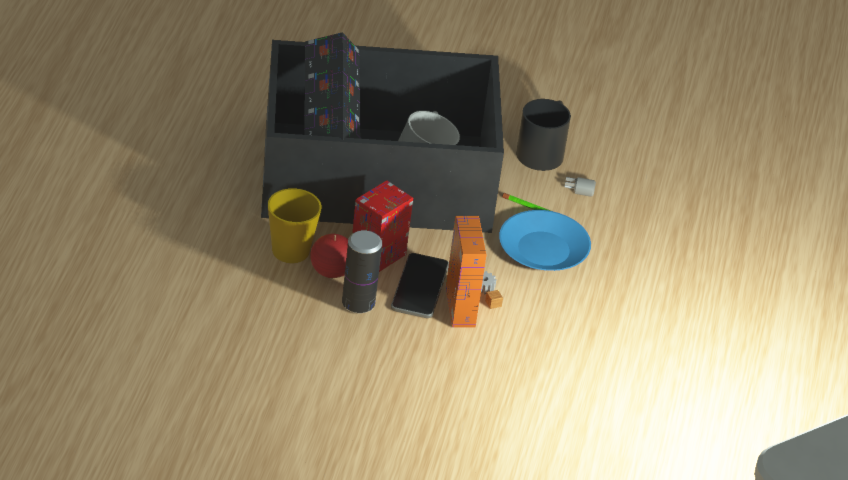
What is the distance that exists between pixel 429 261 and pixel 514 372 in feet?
0.89

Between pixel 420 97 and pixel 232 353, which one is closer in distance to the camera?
pixel 232 353

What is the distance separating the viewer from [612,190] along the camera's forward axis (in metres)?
4.29

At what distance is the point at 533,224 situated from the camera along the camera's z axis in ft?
13.74

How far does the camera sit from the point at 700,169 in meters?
4.36

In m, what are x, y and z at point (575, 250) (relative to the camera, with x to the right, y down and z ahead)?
(0.248, 0.017, 4.151)

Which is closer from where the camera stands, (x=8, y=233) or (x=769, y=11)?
(x=8, y=233)

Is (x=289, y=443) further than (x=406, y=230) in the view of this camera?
No

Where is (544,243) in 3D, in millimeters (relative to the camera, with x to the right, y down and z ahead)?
(198, 6, 4164)

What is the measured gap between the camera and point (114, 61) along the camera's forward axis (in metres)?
4.43

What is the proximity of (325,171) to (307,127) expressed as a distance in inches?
3.02

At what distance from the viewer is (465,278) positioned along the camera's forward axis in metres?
3.93

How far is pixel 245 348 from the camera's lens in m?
3.91

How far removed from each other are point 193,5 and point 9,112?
45.2 cm

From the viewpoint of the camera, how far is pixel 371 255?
3.92 metres

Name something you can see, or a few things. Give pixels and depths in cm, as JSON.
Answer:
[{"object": "plug", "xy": [581, 186], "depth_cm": 425.8}, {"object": "plate", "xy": [545, 240], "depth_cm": 417.0}]

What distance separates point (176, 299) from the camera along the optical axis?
398.1 centimetres

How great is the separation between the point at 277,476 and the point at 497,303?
52.1cm
